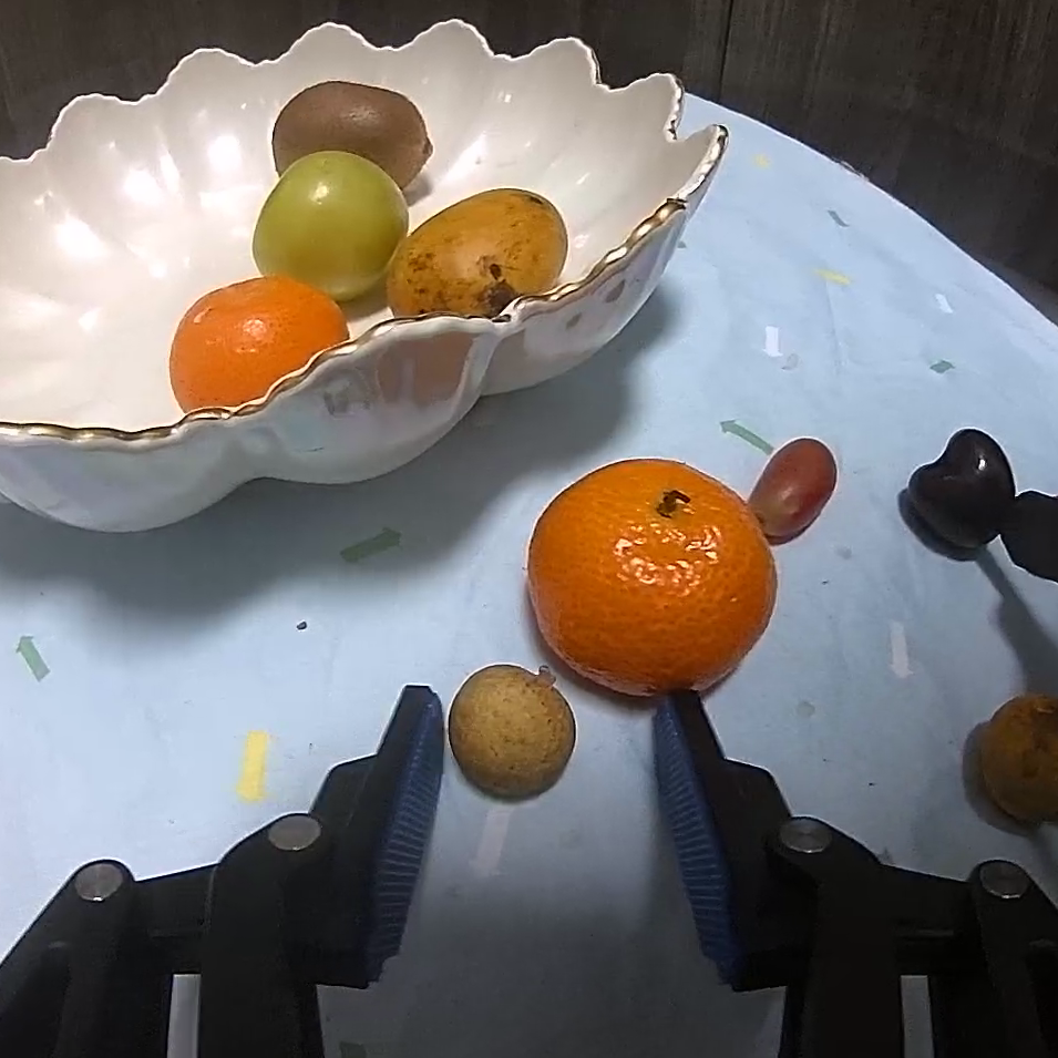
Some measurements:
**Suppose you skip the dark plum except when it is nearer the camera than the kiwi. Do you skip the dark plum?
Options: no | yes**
no

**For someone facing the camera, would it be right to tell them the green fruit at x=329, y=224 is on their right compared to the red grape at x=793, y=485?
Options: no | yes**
yes

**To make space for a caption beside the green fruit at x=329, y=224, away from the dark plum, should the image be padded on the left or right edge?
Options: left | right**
left

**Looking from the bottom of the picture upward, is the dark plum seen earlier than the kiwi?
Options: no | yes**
yes

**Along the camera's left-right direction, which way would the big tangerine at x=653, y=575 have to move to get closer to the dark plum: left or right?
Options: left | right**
right

